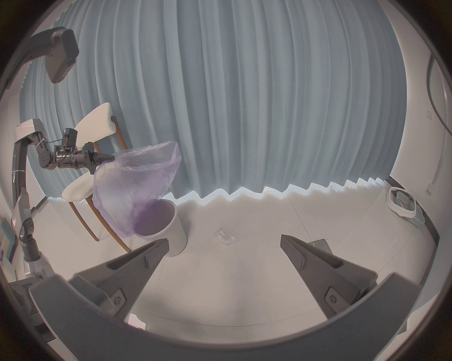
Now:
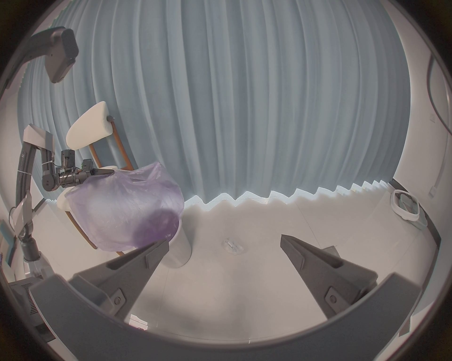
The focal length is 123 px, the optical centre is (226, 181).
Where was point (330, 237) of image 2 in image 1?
[321, 231]
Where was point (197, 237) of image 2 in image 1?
[193, 229]
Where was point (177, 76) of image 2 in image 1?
[175, 80]
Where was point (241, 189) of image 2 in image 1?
[235, 184]
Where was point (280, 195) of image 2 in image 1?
[274, 190]
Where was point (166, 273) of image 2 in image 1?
[163, 261]
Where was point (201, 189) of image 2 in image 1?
[198, 184]
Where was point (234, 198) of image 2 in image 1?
[229, 193]
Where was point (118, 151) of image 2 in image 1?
[120, 149]
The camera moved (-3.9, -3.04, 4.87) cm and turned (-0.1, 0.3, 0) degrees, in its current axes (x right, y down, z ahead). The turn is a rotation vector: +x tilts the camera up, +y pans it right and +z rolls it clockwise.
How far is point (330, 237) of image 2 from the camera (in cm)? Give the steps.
Same point in image 1: (321, 231)
Lens distortion: too large to triangulate
Estimated depth ≈ 54.5 cm
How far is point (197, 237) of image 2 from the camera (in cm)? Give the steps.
Same point in image 1: (193, 229)
Lens distortion: small
Corrected for the turn = (193, 229) rotated by (0.1, -0.3, 0) degrees = (192, 229)
Disparity in y = 229 − 237 = -8 px, too small to triangulate
Estimated depth ≈ 66.2 cm
